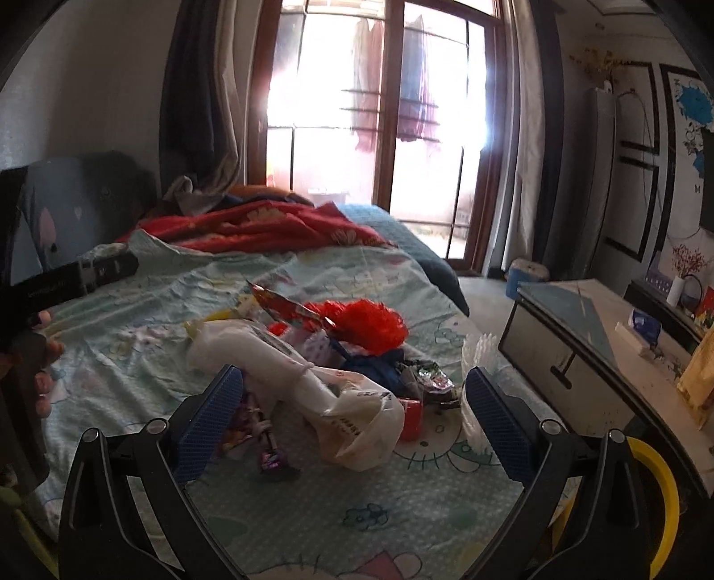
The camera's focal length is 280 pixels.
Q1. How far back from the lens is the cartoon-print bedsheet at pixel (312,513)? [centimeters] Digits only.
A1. 13.8

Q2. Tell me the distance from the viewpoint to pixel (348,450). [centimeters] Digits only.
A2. 13.6

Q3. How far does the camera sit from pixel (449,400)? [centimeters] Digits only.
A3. 22.2

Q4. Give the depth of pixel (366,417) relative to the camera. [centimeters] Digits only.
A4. 14.5

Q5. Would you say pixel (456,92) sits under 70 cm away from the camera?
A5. No.

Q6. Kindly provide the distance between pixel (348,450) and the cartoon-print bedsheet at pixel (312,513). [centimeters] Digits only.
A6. 6.4

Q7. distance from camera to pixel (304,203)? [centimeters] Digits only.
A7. 133.5

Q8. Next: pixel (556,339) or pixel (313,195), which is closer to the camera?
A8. pixel (556,339)

